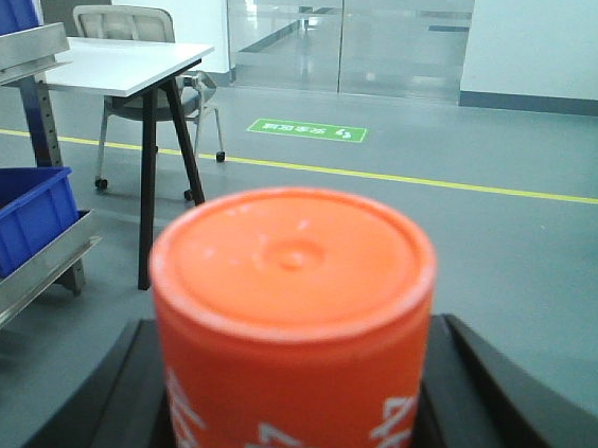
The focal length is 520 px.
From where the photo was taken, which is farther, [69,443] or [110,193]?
[110,193]

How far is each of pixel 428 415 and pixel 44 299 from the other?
194.2cm

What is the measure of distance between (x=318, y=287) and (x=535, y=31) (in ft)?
13.260

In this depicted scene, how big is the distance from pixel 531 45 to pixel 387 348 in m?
4.053

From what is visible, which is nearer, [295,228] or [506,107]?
[295,228]

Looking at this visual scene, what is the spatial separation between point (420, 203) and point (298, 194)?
244.8 cm

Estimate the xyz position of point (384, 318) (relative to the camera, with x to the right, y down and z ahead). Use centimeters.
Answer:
(1.1, 1.3, 7.1)

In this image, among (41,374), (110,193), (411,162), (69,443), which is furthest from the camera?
(411,162)

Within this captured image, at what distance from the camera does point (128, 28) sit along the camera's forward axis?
210.8 centimetres

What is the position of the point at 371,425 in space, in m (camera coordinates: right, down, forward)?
(0.010, 0.029, 0.077)

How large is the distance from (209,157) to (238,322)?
9.653 feet

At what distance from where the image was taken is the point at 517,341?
5.473ft

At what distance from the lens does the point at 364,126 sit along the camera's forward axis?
346.8 cm

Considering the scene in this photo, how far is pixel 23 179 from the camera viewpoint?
1.510 metres

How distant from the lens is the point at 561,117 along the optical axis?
368.8cm

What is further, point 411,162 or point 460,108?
point 460,108

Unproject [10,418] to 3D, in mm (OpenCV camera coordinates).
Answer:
(-734, 496, 1363)

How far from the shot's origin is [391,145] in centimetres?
315.5

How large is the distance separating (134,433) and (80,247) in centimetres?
157.5

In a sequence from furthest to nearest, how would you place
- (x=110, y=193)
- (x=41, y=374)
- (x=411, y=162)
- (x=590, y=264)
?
(x=411, y=162) > (x=110, y=193) > (x=590, y=264) > (x=41, y=374)

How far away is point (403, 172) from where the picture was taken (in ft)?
9.196

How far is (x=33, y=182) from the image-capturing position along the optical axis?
1.506 meters

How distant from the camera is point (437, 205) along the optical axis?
2.459 meters
